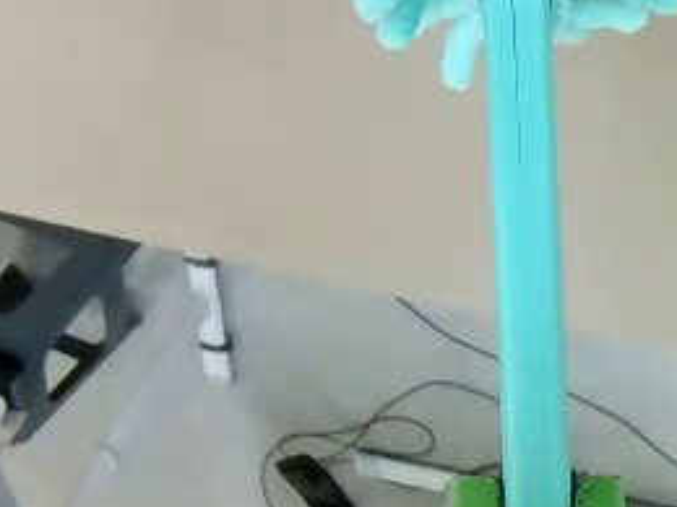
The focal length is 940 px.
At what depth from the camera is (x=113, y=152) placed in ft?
1.793

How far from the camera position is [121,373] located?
2.203 metres

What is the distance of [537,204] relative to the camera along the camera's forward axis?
0.125 m

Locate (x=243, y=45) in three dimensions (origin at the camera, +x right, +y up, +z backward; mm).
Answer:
(-50, 105, -472)

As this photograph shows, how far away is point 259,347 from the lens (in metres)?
1.971

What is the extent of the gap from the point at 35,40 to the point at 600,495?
18.33 inches

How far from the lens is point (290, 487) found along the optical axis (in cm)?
225.2

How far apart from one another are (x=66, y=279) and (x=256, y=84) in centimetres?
136.6

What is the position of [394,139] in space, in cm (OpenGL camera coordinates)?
(2.8, 5.8, -47.8)

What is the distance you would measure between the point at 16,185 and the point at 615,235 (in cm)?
37.4

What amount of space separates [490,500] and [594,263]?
0.369 meters

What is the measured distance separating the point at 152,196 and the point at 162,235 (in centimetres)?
2.8

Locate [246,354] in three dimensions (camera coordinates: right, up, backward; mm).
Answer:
(-200, -214, -2009)

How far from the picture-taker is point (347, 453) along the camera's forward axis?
2.082 meters

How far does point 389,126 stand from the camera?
18.70 inches

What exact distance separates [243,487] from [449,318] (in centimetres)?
86.4

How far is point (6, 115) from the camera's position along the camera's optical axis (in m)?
0.558

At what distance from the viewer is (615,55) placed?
41.1cm
